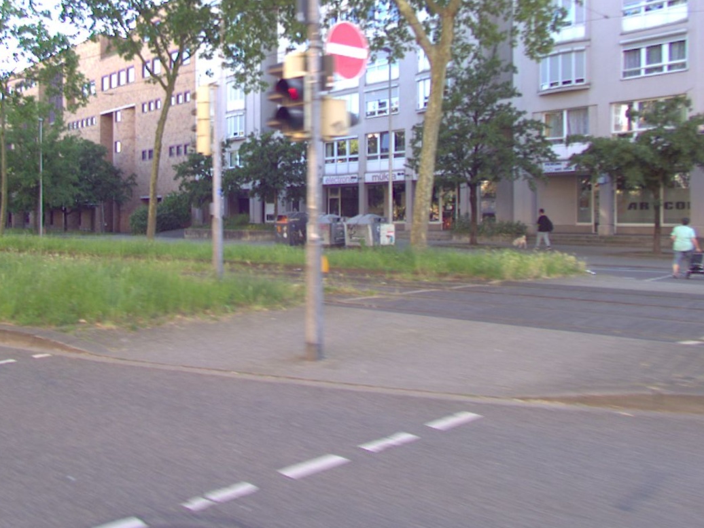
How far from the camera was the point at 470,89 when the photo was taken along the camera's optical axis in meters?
31.0

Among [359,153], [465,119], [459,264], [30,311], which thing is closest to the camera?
[30,311]

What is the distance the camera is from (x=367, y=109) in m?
43.0

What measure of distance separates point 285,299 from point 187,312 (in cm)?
193

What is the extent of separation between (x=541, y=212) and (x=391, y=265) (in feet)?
75.6

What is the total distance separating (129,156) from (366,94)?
30958 millimetres

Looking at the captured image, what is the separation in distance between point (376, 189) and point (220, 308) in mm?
36889

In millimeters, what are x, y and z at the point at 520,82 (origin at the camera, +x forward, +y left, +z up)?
(36045, -8340, 8986)

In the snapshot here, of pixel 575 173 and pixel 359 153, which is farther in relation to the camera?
pixel 359 153

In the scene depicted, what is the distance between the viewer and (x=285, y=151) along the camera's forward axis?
129 ft

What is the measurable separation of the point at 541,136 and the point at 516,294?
20.7 m

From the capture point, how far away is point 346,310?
10068 millimetres

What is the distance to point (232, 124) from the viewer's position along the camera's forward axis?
5113 cm

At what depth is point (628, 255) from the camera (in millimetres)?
28452

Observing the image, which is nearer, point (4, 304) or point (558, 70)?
point (4, 304)

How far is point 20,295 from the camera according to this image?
8656mm

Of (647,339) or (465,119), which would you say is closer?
(647,339)

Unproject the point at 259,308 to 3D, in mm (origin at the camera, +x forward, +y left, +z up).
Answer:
(9797, 1339, -627)

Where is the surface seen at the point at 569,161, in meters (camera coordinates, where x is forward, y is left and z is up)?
(34.65, -10.17, 4.82)

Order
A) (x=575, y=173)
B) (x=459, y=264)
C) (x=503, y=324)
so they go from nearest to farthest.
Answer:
(x=503, y=324)
(x=459, y=264)
(x=575, y=173)

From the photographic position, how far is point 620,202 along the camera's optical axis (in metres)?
35.7

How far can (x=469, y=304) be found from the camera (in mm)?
11209

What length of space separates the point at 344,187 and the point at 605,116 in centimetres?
1772
